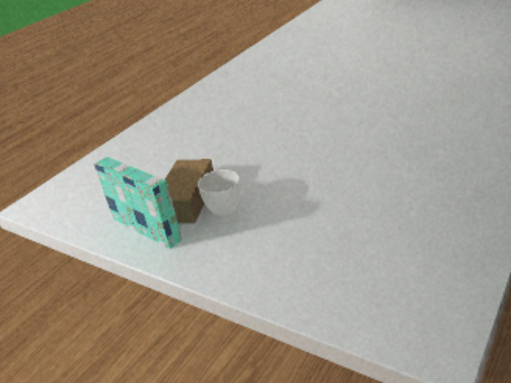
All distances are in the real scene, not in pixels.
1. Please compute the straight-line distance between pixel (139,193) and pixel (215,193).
110 mm
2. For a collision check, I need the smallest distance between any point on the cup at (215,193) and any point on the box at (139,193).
58 mm
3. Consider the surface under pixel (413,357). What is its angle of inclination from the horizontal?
0 degrees
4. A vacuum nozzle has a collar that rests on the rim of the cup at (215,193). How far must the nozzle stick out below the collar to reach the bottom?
48 mm
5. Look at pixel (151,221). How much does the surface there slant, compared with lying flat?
90 degrees
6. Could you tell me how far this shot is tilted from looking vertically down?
57 degrees
